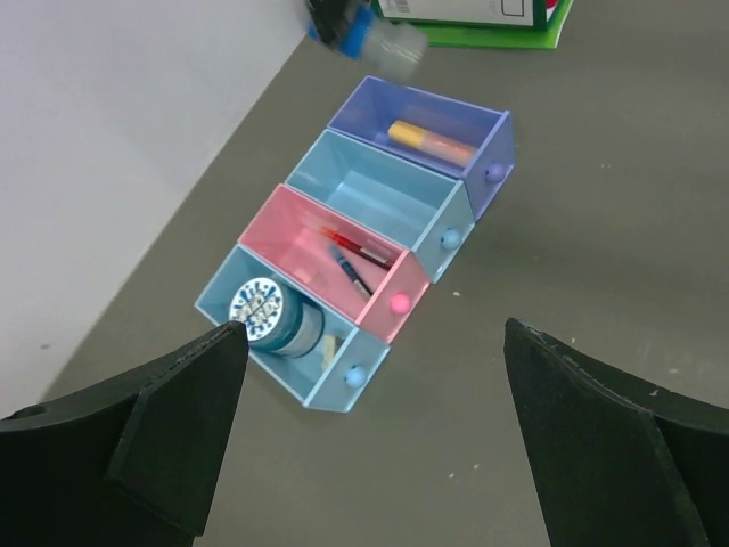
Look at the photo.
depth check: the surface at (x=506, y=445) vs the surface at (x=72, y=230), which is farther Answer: surface at (x=72, y=230)
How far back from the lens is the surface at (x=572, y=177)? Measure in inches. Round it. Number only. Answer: 16
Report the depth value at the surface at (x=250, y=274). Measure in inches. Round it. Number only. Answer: 18
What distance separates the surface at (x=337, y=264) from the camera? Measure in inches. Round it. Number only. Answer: 18
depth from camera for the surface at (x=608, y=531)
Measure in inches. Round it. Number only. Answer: 3
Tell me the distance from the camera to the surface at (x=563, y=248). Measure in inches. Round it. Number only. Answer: 16
